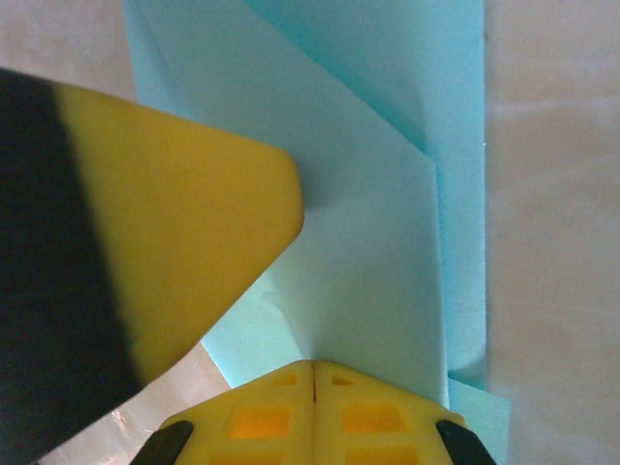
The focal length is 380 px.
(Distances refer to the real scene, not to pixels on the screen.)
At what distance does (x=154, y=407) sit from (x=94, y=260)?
138 mm

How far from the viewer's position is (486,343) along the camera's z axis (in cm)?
6.8

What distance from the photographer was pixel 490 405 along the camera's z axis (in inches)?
2.76

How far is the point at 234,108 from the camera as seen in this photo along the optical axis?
0.09 meters

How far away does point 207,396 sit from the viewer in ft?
0.42

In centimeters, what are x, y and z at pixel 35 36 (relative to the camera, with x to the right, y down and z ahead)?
(-10.4, -7.6, 14.3)

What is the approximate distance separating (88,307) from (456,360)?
2.45 inches

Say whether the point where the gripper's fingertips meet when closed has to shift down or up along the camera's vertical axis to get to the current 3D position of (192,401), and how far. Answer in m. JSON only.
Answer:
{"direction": "down", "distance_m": 0.024}

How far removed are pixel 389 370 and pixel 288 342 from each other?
28 millimetres

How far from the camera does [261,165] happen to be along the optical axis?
6.1 cm

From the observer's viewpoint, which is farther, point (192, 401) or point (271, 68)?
point (192, 401)

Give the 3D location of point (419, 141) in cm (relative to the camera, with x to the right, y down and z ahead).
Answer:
(1.9, -1.6, 6.5)

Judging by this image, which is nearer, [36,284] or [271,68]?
[36,284]

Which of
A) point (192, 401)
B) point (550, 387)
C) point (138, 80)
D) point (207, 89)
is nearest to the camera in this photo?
point (550, 387)

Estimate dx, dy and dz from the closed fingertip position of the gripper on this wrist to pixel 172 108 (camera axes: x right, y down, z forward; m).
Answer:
(-0.037, -0.069, 0.007)

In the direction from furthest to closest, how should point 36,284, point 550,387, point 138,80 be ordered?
point 138,80
point 550,387
point 36,284

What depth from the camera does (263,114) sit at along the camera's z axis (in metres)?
0.08

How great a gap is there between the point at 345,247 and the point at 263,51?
0.04 meters

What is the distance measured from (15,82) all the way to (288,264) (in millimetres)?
61

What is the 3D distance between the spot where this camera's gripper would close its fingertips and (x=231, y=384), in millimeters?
36

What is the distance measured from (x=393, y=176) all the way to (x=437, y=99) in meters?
0.01

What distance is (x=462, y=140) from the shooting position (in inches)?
2.46

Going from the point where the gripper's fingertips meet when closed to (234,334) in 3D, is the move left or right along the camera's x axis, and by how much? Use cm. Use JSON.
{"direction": "left", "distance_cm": 2.2}

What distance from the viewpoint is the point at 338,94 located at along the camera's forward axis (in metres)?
0.07

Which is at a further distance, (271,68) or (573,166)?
(271,68)

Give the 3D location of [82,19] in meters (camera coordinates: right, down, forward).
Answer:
(-0.073, -0.070, 0.121)

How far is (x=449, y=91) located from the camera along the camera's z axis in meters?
0.06
